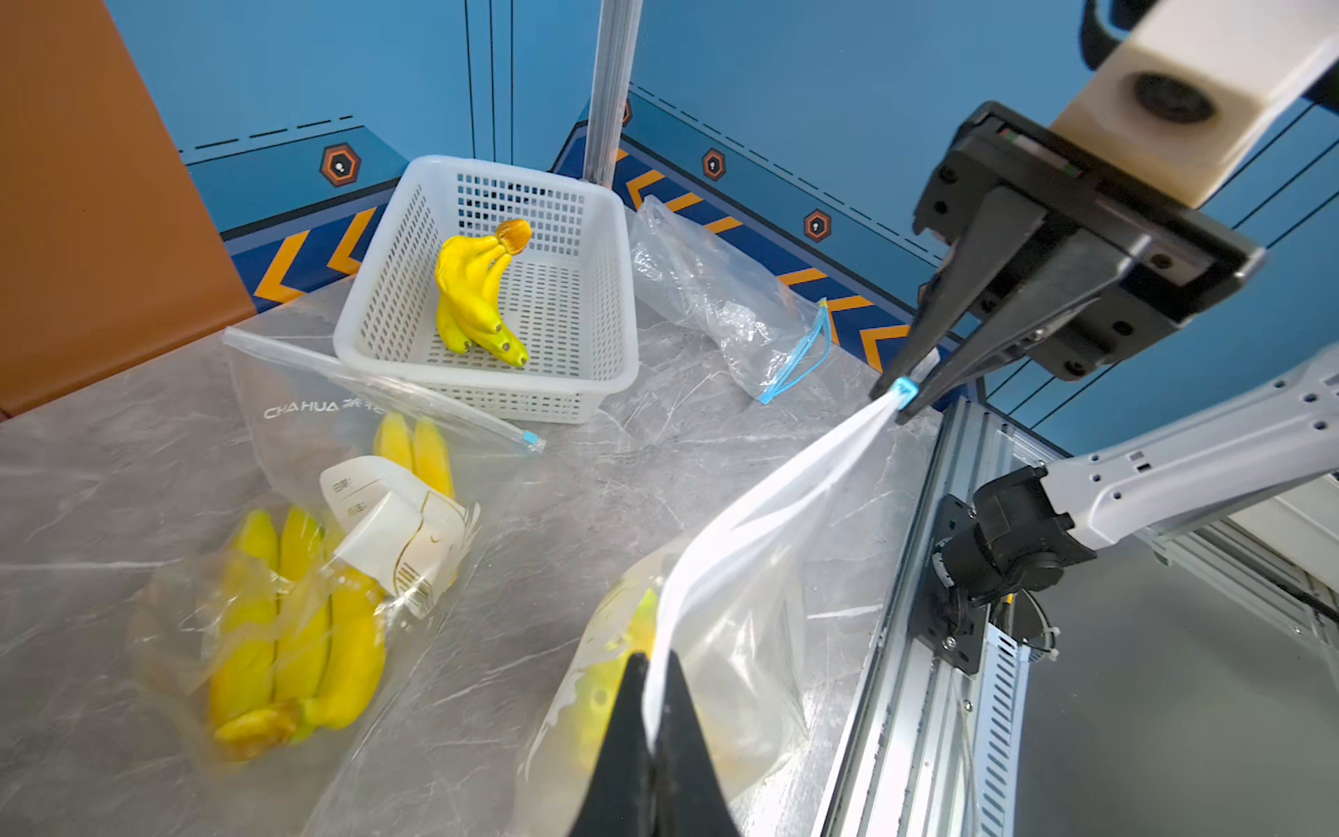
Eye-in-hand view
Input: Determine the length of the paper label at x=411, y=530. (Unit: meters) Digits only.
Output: 0.093
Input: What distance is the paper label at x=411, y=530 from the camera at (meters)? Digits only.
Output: 0.298
